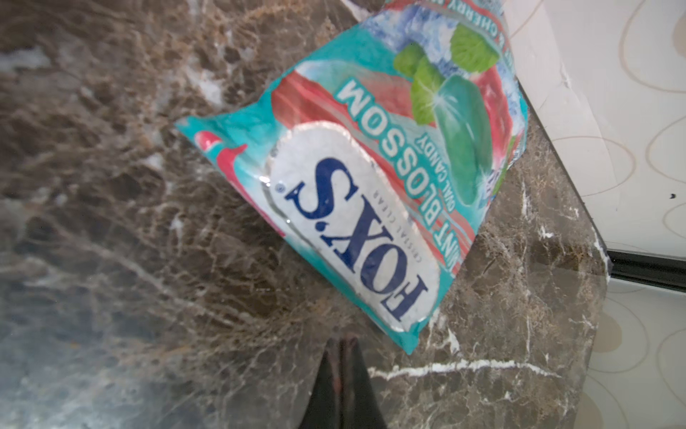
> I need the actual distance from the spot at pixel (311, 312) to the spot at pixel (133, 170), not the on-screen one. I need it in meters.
0.085 m.
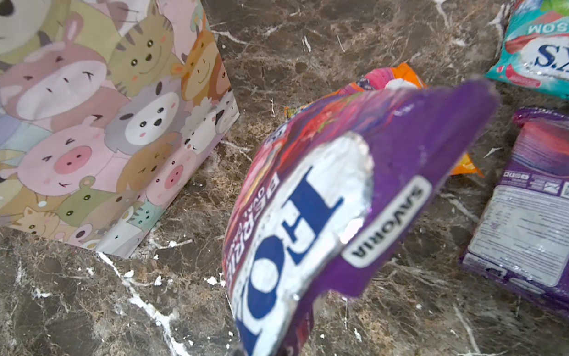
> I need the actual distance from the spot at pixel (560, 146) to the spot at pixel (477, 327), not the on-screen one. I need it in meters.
0.151 m.
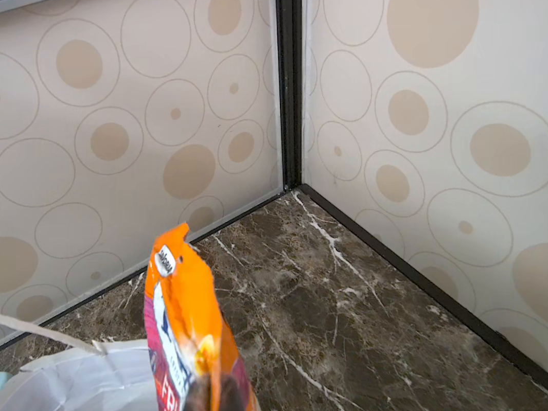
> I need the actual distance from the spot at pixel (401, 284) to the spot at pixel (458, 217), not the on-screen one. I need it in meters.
0.120 m.
